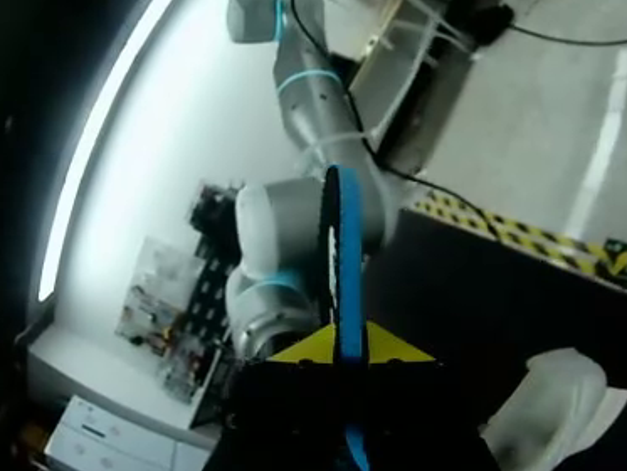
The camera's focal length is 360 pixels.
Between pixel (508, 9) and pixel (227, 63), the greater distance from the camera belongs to pixel (227, 63).
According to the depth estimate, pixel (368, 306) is 0.80 metres from the camera.
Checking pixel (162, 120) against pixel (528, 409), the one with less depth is pixel (528, 409).
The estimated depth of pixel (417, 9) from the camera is 2.54 metres.
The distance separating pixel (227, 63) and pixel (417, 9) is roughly 1.74 metres.
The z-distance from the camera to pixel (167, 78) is 2.70 metres.
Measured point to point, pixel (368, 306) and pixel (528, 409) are 0.54 metres apart.
